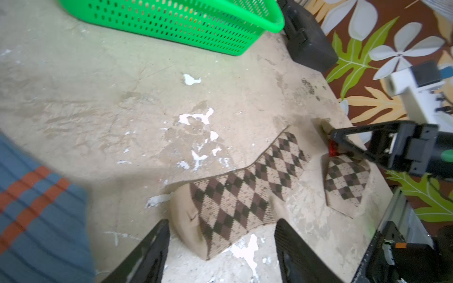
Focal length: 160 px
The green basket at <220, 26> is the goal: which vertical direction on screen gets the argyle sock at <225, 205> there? up
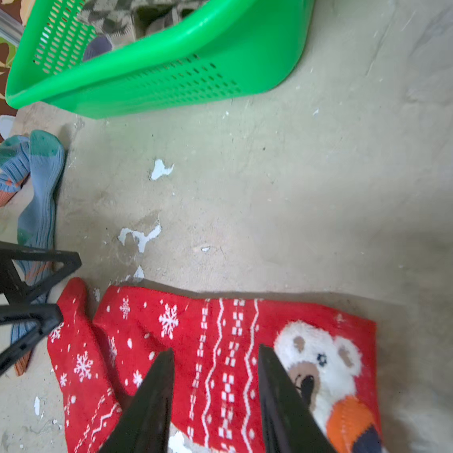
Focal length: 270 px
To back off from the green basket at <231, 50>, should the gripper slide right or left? left
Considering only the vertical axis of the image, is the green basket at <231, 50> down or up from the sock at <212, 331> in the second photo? up
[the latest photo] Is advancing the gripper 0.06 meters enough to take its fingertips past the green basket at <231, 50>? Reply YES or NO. NO
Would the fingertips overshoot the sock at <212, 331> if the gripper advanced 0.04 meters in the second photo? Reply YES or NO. NO
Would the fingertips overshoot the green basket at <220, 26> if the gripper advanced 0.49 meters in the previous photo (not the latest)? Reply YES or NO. YES
